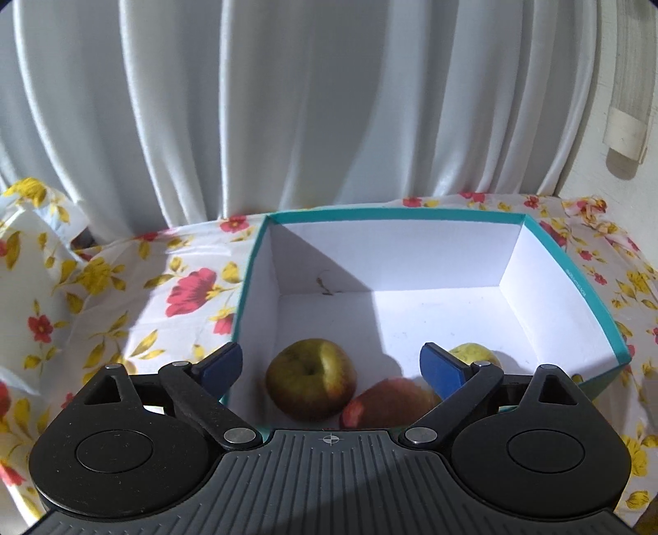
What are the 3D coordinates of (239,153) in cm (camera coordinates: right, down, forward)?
(-12.2, -16.2, 38.9)

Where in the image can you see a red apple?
(391, 405)

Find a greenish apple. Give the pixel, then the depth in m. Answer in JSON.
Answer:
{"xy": [311, 379], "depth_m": 0.209}

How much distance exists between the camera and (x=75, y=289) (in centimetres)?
32.6

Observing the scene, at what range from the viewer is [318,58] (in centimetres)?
33.6

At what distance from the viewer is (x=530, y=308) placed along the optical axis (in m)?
0.289

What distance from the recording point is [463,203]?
511mm

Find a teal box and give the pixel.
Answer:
[592,305]

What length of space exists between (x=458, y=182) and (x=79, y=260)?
0.650 m

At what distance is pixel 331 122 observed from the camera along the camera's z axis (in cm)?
40.8

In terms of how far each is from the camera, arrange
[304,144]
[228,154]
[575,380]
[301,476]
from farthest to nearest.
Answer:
[304,144]
[228,154]
[575,380]
[301,476]

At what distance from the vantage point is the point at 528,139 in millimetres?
469

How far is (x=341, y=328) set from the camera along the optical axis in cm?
31.5

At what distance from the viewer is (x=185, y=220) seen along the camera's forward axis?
0.445m

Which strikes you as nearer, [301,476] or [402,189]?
[301,476]

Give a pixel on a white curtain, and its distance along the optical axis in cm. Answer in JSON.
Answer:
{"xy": [288, 103], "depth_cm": 36.6}

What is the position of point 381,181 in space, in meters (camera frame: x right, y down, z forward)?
(0.089, -0.151, 0.498)

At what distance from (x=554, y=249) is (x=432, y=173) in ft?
0.997

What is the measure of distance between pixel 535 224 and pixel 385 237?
168mm

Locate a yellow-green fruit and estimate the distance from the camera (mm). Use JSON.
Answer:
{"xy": [473, 354], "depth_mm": 216}

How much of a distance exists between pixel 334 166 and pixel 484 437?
45.3cm

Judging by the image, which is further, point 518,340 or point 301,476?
point 518,340
